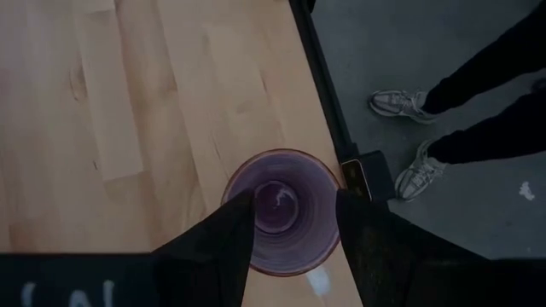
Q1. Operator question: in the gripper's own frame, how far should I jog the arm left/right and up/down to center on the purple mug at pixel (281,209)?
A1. Go 0.4 cm to the left and 9.3 cm down.

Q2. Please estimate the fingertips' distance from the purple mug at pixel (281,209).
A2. 17.8 cm in a straight line.

